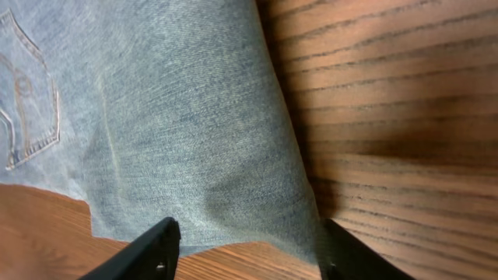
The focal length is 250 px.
Determine how far the end effector tips are from the stitched pocket. (in m) 0.277 m.
From the wrist cam's point of view, where is the light blue jeans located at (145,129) relative to the gripper's aim, horizontally and vertically? (in m) 0.060 m to the left and 0.014 m up, then it's aligned.
Tell me the along-axis distance from the gripper's tips to the light blue jeans. (in m) 0.065 m along the approach axis.
